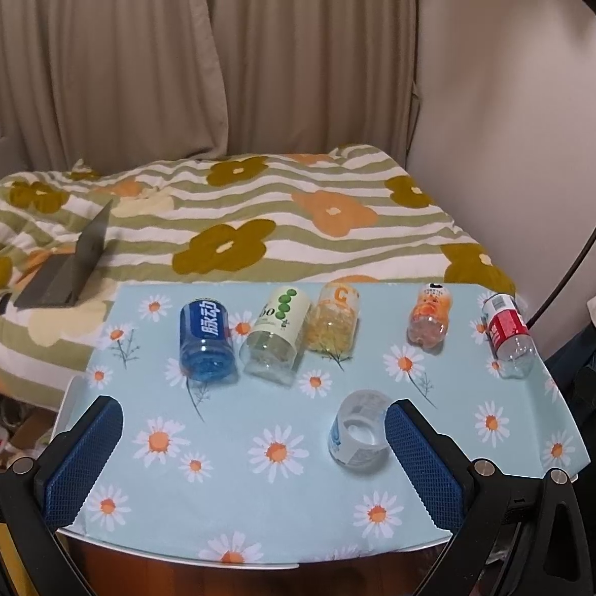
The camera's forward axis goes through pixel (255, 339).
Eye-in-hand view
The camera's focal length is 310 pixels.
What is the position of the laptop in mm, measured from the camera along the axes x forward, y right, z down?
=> (817, -590, -96)
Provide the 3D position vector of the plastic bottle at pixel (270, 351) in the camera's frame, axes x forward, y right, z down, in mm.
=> (354, 17, 47)
